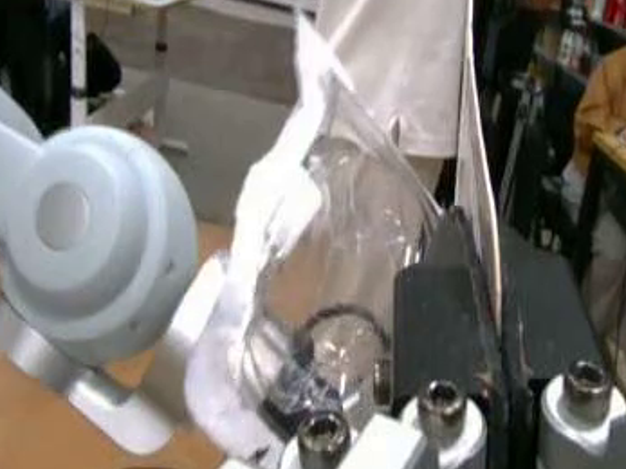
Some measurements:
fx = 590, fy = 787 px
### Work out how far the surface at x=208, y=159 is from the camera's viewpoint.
342.8 cm.

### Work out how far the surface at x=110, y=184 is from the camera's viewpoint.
28.9 cm.

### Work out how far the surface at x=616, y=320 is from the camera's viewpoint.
212.9 cm.

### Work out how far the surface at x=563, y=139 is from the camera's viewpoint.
239.0 cm.

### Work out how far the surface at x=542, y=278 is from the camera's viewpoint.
11.4 cm.

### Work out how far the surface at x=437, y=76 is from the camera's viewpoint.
94.2 cm.

